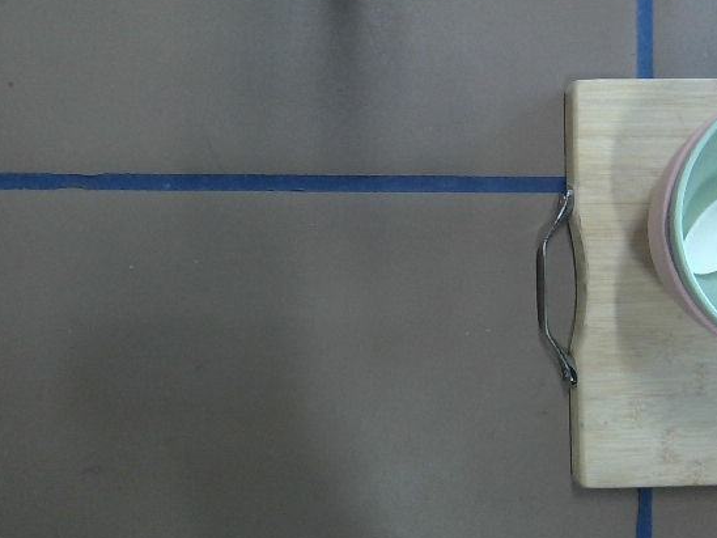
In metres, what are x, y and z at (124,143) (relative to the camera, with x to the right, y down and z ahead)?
(-0.139, -0.075, 0.363)

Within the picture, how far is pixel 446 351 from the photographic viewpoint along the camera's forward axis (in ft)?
1.190

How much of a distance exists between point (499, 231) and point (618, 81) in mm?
111

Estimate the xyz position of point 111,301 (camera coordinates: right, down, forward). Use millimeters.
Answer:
(-146, 19, 362)

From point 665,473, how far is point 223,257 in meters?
0.289

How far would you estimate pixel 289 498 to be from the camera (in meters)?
0.361

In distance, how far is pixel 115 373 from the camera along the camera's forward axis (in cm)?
36.1

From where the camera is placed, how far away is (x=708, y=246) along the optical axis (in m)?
0.320

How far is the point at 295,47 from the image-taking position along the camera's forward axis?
14.34 inches

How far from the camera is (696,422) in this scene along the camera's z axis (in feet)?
1.146

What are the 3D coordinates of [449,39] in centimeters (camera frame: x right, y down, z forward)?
(5.5, -13.8, 36.5)

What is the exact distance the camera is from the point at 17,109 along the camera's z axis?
0.362 metres

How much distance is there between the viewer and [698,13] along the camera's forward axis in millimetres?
367

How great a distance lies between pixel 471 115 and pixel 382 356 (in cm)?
15.5

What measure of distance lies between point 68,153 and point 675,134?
1.174ft

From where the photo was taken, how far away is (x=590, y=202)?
0.351 meters

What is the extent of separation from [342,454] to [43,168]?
0.246m

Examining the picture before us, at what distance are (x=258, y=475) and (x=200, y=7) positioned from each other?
28.2 centimetres
